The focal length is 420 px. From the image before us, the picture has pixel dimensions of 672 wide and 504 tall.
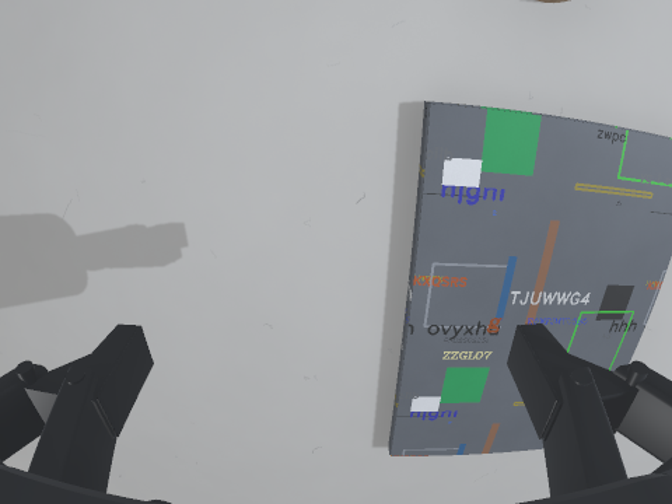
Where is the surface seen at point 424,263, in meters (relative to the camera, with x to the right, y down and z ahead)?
(0.042, 0.006, 0.198)

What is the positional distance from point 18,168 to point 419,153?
227mm

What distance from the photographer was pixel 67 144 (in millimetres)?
192

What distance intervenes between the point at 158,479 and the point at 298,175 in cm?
30.5

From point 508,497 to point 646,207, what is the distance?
271 mm

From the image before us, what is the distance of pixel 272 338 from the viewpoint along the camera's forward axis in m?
0.236

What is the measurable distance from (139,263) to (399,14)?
0.185m

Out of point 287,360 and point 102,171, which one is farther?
point 287,360

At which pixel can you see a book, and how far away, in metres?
(525, 259), 0.193 metres

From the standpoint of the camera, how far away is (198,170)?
0.196 meters

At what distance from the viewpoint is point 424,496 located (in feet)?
0.994

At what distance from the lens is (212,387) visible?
0.258 metres

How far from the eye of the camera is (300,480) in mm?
299

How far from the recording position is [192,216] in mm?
207

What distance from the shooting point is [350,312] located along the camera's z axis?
0.226m

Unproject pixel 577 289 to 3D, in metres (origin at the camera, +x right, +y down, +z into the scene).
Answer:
(0.128, 0.020, 0.199)

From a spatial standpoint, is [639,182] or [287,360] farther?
[287,360]
